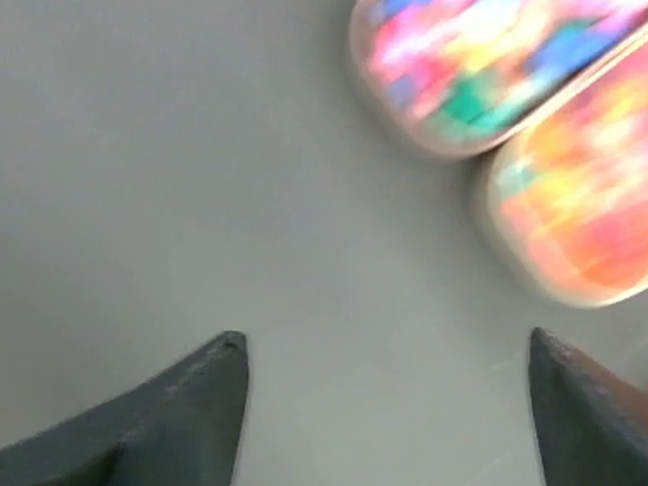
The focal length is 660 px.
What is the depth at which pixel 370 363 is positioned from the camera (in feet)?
1.156

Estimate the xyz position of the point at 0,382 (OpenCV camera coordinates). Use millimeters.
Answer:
(-161, 70, 341)

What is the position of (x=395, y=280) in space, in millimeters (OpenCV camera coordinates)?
(39, 21, 355)

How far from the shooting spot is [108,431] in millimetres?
91

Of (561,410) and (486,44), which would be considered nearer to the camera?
(561,410)

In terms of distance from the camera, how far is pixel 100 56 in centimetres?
35.0

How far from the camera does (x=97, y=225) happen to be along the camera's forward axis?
347 millimetres

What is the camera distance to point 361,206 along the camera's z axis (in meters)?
0.355

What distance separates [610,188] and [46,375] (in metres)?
0.308

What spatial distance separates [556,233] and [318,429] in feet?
0.541

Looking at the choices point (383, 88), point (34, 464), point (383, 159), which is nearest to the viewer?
point (34, 464)

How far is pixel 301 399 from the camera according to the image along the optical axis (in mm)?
350

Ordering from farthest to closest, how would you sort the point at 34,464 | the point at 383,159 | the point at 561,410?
the point at 383,159, the point at 561,410, the point at 34,464

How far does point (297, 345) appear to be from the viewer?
0.350 metres

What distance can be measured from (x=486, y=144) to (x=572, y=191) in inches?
2.34

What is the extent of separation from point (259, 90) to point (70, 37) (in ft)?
0.322

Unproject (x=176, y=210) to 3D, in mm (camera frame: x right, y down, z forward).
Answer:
(-76, -17, 349)

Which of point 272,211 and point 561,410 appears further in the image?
point 272,211

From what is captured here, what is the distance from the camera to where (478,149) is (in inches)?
12.86

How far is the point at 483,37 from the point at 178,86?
0.162 m

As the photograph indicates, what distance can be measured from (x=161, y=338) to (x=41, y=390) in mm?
64

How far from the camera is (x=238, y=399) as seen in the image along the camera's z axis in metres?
0.141
